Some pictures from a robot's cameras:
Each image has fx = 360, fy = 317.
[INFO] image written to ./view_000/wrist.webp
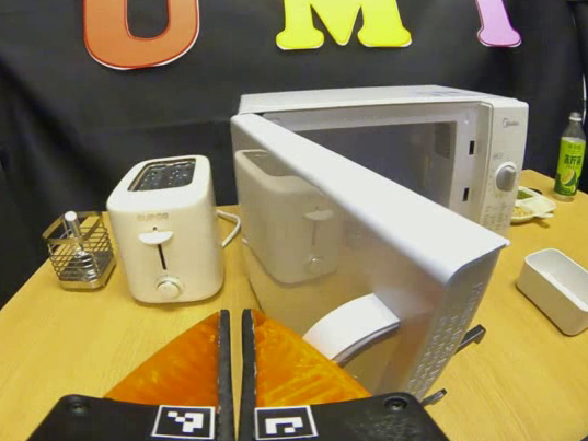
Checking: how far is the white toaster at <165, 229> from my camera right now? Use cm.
approximately 36.1 cm
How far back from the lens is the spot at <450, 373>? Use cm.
approximately 30.0 cm
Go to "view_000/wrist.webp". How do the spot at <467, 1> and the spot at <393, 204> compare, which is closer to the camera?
the spot at <393, 204>
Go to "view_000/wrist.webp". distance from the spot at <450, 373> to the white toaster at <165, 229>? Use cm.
approximately 34.9 cm
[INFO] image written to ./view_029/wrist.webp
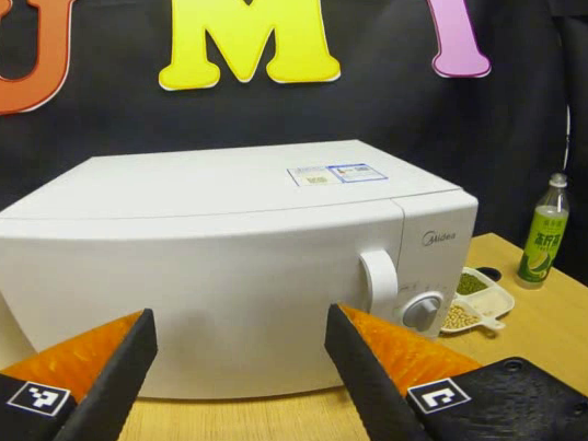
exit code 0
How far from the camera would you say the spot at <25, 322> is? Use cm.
approximately 22.6 cm
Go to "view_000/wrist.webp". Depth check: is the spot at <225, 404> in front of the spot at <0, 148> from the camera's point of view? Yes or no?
yes
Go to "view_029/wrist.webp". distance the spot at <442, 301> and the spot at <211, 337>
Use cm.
approximately 20.0 cm
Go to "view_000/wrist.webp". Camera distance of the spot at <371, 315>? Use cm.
approximately 13.6 cm
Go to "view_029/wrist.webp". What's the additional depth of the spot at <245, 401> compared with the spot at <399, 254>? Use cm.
approximately 6.8 cm
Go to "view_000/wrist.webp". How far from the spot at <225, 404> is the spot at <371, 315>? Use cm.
approximately 7.2 cm
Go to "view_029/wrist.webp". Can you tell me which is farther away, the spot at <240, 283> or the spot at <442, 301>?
the spot at <442, 301>
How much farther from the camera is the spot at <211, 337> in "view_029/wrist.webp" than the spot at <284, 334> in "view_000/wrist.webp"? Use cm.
13.1 cm
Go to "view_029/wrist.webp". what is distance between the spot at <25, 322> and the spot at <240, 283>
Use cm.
approximately 19.7 cm
